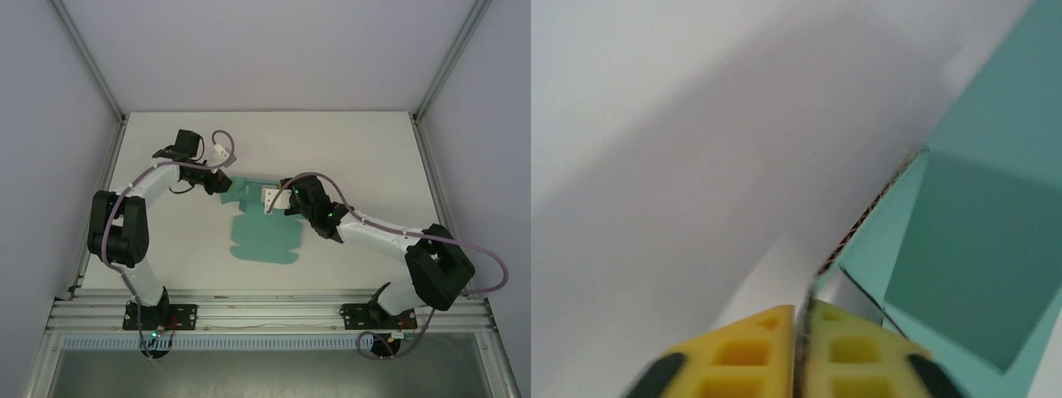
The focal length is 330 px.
The range from the camera to pixel (860,148) is 0.240 metres.
In camera coordinates, pixel (636,361) has a depth of 0.166 metres.
Along the camera's viewing axis, pixel (613,16) is 0.208 metres out.
The range from the camera to pixel (952,49) is 0.297 metres.
The image puts pixel (772,140) at a depth of 0.220 metres.
Pixel (722,294) appears at a camera distance of 0.186 metres.
From where the picture was taken, pixel (550,253) is about 0.167 metres away.
